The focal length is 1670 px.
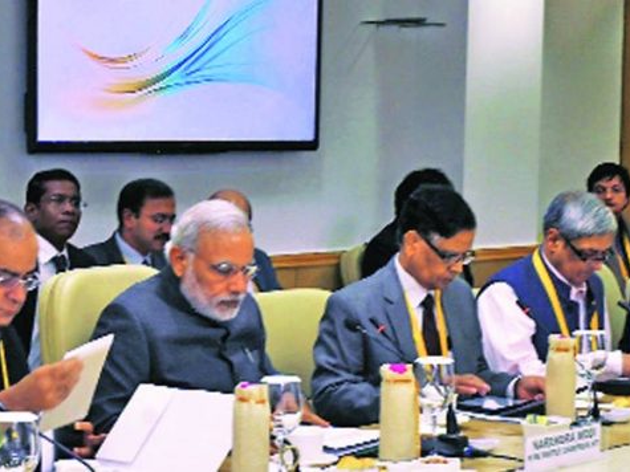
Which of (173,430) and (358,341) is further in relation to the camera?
(358,341)

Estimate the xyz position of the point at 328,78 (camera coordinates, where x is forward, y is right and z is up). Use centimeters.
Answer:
(806, 6, 76)

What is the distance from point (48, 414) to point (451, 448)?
3.17ft

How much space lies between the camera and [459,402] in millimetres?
4335

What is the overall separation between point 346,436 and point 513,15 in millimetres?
5225

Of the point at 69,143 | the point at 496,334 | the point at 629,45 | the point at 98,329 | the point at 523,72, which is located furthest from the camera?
the point at 629,45

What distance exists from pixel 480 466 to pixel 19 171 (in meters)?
3.43

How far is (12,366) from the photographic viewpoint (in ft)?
12.0

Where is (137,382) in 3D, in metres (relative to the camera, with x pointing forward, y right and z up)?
(3.99, -0.43, -0.35)

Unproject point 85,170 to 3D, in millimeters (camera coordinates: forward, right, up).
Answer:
(6842, -944, 270)

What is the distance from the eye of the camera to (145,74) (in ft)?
23.0

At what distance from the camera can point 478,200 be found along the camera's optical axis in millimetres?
8578

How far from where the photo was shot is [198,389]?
4.16 metres

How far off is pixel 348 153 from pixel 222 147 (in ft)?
3.36

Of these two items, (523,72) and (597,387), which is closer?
(597,387)

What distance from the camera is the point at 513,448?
3.76 metres

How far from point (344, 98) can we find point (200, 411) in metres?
4.89

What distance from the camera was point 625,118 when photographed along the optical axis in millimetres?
10466

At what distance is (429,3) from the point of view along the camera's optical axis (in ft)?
27.7

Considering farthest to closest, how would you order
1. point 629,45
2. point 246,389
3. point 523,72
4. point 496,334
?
point 629,45 → point 523,72 → point 496,334 → point 246,389

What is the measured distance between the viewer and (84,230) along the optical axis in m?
6.83

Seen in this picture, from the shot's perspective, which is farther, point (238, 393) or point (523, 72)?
point (523, 72)

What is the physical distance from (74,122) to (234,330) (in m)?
2.61
